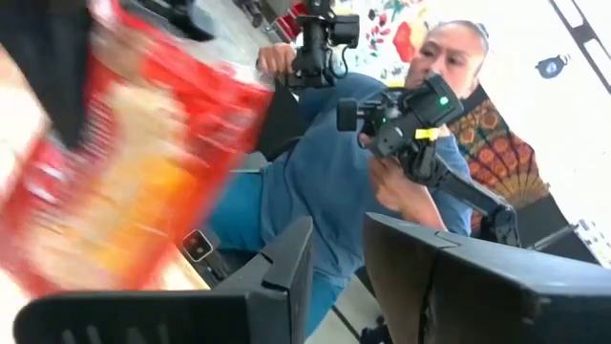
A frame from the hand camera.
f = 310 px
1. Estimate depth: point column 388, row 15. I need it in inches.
85.1 inches from the camera.
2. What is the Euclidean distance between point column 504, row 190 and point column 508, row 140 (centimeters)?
Estimated: 31.5 centimeters.
